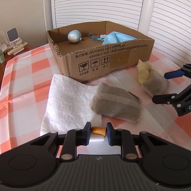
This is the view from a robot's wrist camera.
What's the physical length of the grey pouch at (116, 102) in metres?
0.086

Please estimate how far the blue cloth at (118, 37) lies from the blue plush toy at (74, 36). In metres, please.
0.137

Tell which is farther away: the grey pouch at (116, 102) or the blue plush toy at (74, 36).
blue plush toy

